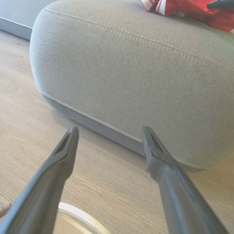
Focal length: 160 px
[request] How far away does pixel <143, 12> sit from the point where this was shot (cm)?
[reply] 34.1 centimetres
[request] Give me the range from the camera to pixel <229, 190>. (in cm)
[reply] 48.9 centimetres
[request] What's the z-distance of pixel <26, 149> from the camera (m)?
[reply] 0.458 metres
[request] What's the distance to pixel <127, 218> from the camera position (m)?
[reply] 0.379 metres
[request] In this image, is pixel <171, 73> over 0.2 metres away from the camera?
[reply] yes
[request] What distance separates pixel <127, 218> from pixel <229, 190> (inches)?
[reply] 13.3 inches
